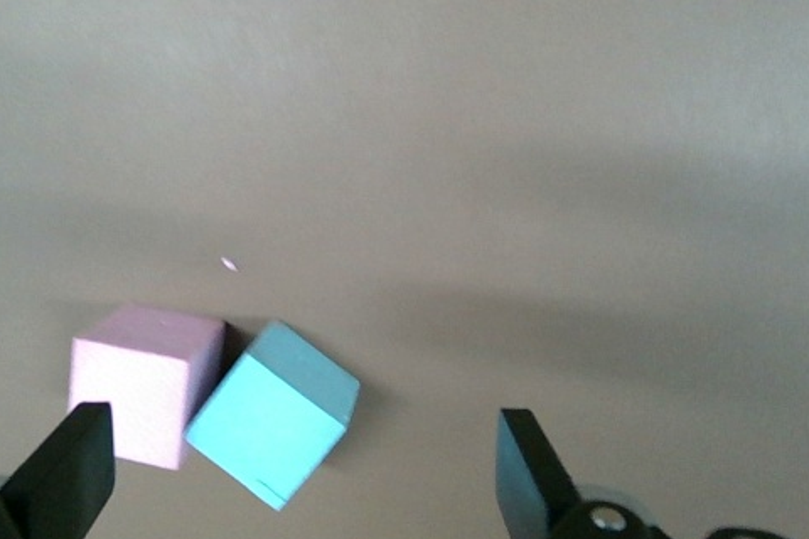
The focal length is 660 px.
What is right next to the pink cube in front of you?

A light blue cube is right next to it.

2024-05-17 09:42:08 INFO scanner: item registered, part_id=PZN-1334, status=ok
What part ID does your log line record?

The part ID recorded is PZN-1334.

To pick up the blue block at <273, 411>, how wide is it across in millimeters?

63 mm

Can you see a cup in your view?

No, there is no cup in view.

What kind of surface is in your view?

It is a plain, smooth, greyish-beige surface.

